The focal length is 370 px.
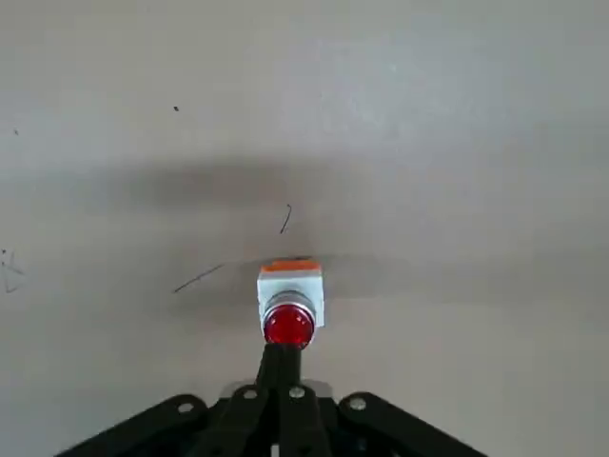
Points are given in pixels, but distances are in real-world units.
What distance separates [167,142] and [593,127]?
0.887ft

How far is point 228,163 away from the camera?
23.7 centimetres

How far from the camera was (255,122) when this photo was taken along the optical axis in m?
0.231

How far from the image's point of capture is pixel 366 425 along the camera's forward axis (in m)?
0.093

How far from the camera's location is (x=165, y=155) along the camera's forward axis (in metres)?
0.235

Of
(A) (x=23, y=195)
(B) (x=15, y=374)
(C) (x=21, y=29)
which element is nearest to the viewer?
(C) (x=21, y=29)

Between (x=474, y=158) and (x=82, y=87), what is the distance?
25.1cm

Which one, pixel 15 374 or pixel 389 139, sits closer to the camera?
pixel 389 139

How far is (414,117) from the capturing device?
23.1cm

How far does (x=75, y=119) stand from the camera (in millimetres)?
230

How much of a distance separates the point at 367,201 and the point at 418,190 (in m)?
0.034

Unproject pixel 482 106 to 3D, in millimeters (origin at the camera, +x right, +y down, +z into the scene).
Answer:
(111, -78, 229)

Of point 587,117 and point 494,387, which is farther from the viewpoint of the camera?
point 494,387

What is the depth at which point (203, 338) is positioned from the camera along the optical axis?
26.6 cm

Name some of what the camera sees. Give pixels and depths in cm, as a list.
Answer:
- red switch [289, 315]: 18.4 cm

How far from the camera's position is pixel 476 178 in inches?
9.43

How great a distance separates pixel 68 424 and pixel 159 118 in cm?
24.4

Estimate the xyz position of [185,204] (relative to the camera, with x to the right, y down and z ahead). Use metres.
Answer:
(-0.080, -0.017, 0.243)
